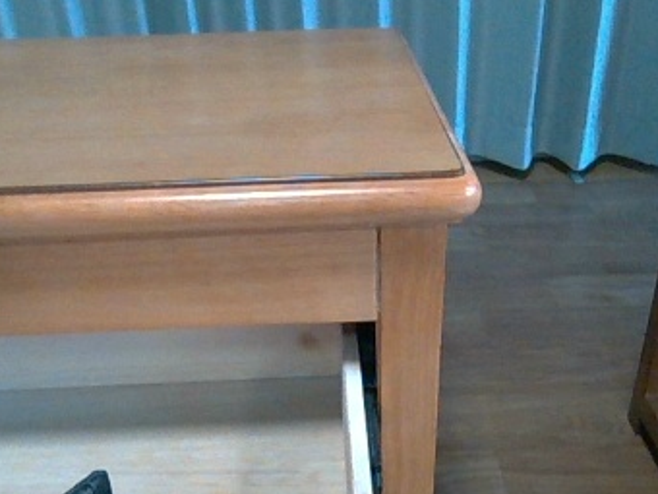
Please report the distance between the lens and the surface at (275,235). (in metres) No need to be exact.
0.42 m

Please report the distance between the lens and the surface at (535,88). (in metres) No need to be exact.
1.61 m

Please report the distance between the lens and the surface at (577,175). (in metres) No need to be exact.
1.67 m

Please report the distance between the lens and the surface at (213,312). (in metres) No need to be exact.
0.44 m

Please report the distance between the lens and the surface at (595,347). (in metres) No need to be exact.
1.10 m

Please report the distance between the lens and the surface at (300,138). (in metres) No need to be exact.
0.47 m

